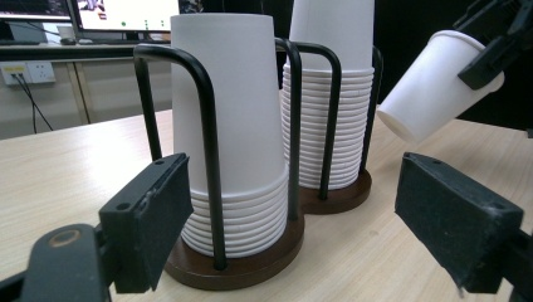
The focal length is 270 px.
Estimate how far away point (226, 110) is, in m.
0.14
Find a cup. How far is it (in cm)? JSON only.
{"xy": [430, 97], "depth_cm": 24.5}
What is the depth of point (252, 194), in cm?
15.3
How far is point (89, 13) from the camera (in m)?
1.58
